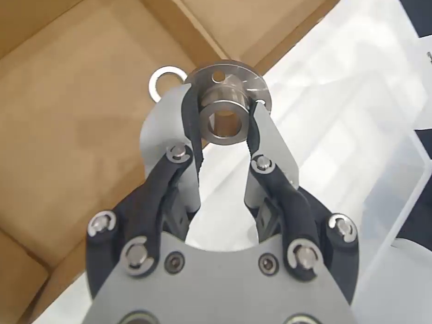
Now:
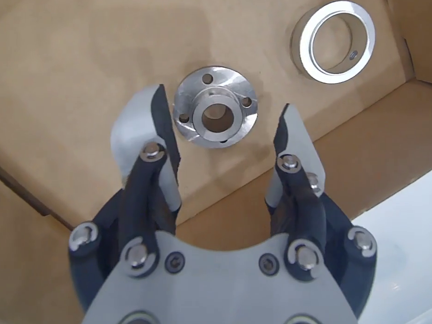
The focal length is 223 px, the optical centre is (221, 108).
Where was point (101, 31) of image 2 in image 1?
[38, 98]
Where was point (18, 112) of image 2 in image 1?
out of view
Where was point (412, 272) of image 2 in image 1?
hidden
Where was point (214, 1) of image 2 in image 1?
[101, 76]
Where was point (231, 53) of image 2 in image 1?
[115, 100]
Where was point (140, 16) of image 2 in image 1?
[60, 88]
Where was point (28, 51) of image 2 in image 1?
out of view
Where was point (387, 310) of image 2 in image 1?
hidden
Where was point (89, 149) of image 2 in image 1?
[29, 172]
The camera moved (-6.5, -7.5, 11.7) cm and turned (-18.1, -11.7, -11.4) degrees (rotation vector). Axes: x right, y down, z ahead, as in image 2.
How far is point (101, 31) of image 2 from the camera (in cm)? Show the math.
In image 1: (38, 98)
Lens distortion: too large to triangulate
Estimated depth: about 12.9 cm
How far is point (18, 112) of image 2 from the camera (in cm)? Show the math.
In image 1: out of view, so can't triangulate
Estimated depth: about 13.8 cm
